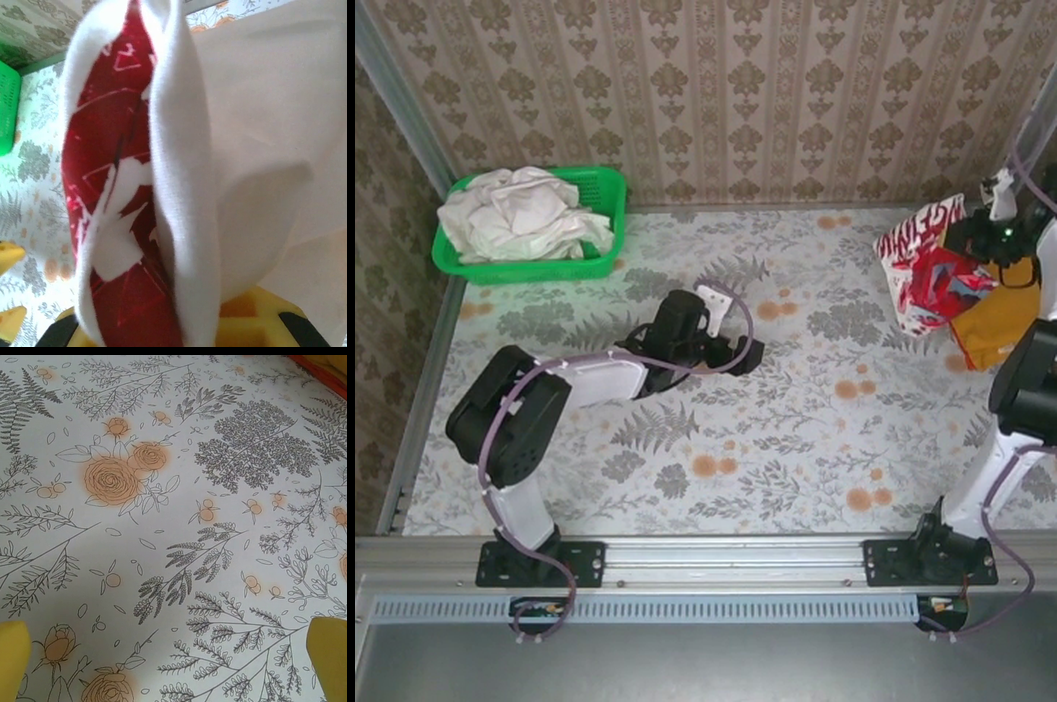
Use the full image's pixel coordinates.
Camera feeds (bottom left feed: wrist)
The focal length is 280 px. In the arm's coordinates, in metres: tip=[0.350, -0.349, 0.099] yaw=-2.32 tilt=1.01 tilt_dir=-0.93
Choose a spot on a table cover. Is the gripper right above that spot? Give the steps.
Table cover: pixel (147, 536)
Spot straight below the gripper: (131, 658)
Gap right in the image ≈ 0.007 m
Gap up in the image ≈ 0.079 m
Image right, in the arm's axes = (cos(yaw), sin(yaw)) = (cos(-2.32), sin(-2.32)) = (-0.681, -0.732)
Image up, in the arm's axes = (-sin(yaw), cos(yaw)) = (0.732, -0.681)
Move = gap right × image right + gap up × image up = 0.007 × (-0.681, -0.732) + 0.079 × (0.732, -0.681) = (0.053, -0.059) m
Goal = tip + move = (0.350, -0.349) + (0.053, -0.059) = (0.403, -0.408) m
Distance to move = √(0.053² + (-0.059)²) = 0.079 m
Lined up (within 0.02 m)? 0.079 ≥ 0.02, so no
